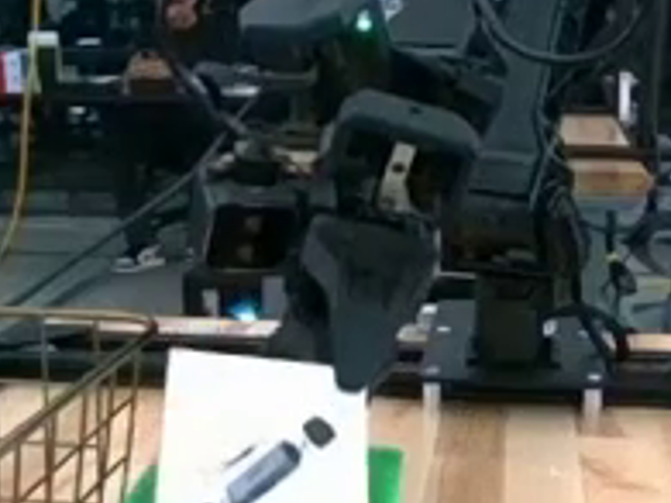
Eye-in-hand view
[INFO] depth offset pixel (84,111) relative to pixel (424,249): 418 cm
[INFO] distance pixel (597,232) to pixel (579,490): 24 cm
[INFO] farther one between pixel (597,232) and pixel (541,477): pixel (597,232)
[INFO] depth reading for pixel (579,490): 61 cm
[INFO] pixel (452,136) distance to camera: 48 cm
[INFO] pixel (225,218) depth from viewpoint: 52 cm
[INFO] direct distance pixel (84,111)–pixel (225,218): 429 cm
